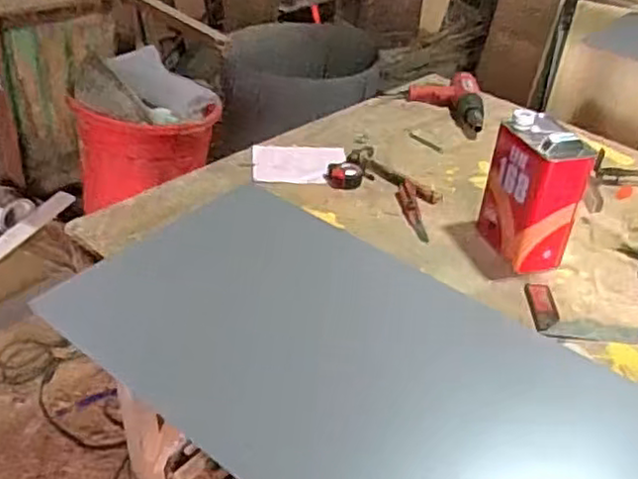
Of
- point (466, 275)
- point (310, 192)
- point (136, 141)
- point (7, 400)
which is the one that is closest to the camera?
point (466, 275)

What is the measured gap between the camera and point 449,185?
1.554 meters

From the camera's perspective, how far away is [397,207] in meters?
1.448

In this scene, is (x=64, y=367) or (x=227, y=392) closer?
(x=227, y=392)

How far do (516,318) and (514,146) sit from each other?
12.32 inches

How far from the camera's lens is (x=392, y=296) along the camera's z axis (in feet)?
4.347

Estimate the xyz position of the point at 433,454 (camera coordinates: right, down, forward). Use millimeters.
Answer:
(214, 402, 1254)

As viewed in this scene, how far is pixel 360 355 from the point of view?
52.67 inches

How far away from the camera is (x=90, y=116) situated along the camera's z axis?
226.0cm

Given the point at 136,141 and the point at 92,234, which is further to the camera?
the point at 136,141

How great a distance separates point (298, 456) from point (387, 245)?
0.457 m

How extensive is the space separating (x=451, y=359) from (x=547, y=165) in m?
0.394

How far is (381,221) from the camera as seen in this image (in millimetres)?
1404

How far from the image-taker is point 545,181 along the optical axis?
3.909 feet

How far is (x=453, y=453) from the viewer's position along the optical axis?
1233mm

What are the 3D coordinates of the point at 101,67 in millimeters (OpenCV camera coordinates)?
(-703, -555, 2183)

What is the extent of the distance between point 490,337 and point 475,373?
0.235ft

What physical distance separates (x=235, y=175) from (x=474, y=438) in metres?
0.755

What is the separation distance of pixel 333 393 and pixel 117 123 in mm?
1324

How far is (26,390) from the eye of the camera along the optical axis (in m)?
2.053

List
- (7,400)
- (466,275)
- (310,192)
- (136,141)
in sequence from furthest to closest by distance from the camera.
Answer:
(136,141), (7,400), (310,192), (466,275)

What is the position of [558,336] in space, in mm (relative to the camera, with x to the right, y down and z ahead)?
(403, 164, 1129)
